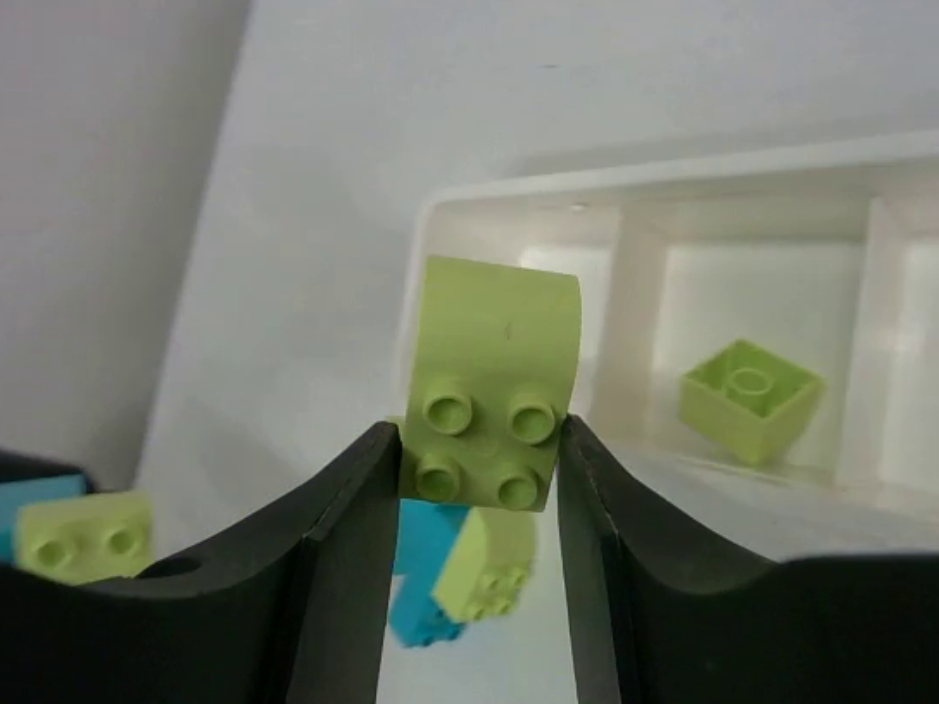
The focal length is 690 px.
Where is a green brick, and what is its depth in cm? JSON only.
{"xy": [748, 399], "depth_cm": 21.3}
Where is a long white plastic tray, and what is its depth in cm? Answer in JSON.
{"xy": [886, 263], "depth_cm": 19.5}
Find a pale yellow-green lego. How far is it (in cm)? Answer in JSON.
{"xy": [83, 539], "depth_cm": 18.2}
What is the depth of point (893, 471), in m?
0.209
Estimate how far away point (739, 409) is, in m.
0.213
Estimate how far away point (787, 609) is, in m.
0.034
